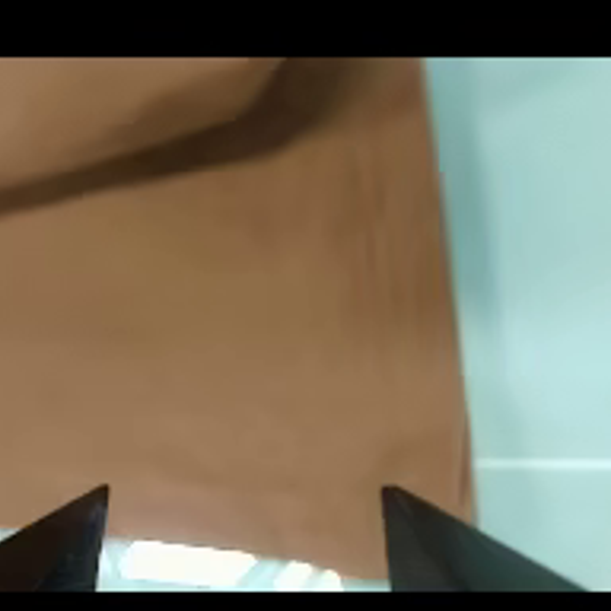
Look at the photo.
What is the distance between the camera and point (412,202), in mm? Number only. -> 203
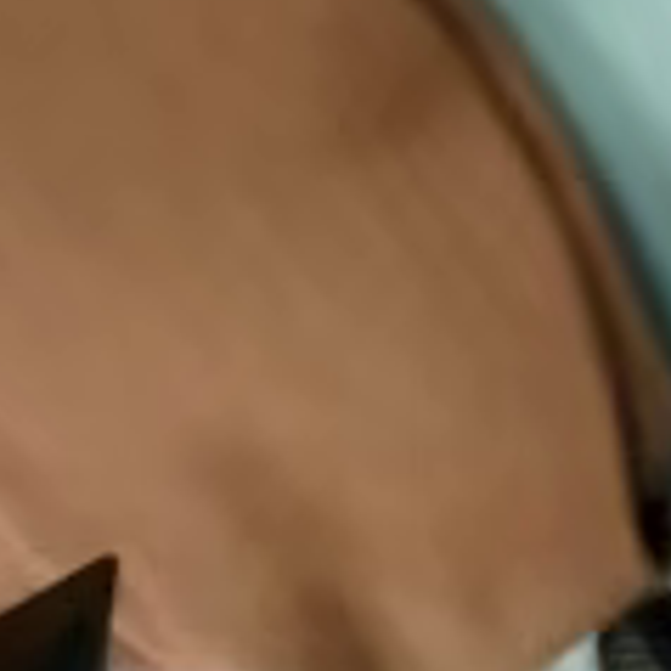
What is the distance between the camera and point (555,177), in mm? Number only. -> 147
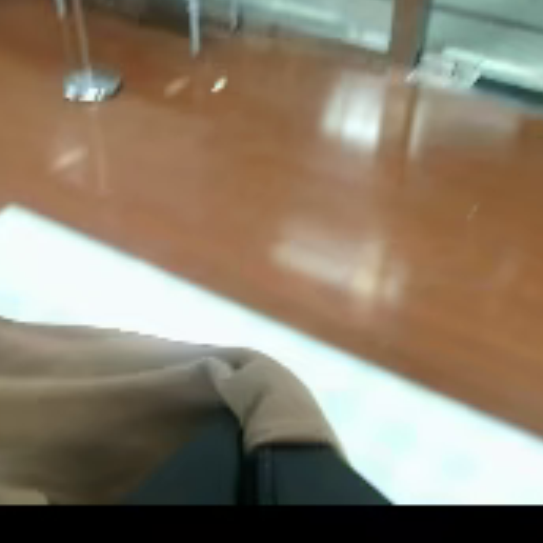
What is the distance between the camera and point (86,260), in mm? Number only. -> 1087
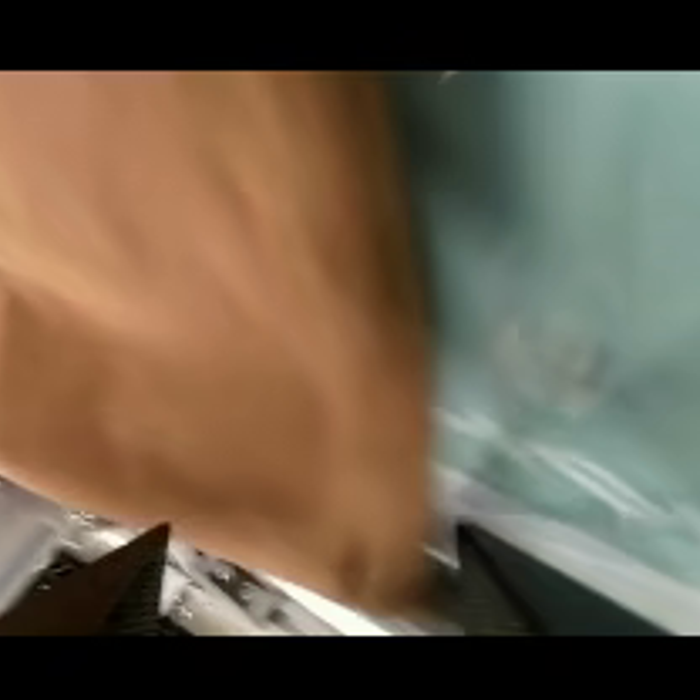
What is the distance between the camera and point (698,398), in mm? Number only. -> 123
